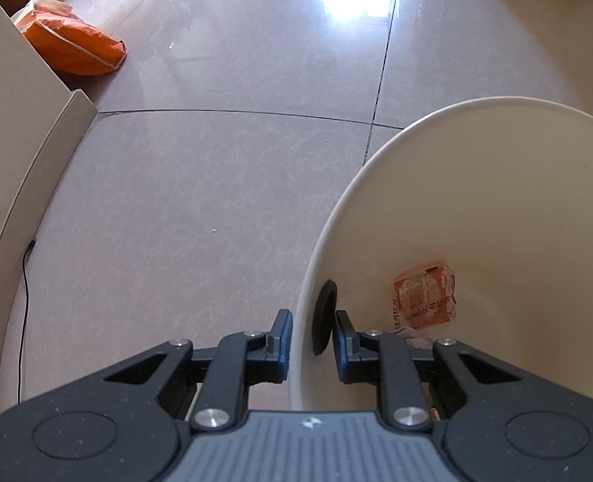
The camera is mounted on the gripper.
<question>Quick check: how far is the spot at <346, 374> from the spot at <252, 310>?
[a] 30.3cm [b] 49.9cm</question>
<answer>a</answer>
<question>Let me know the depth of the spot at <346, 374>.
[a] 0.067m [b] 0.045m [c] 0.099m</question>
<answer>c</answer>
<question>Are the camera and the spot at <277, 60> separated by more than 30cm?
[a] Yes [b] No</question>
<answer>a</answer>
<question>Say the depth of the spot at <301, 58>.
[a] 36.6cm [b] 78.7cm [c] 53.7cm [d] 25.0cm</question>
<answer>c</answer>
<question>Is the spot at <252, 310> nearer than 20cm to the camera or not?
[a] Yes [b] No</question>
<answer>b</answer>
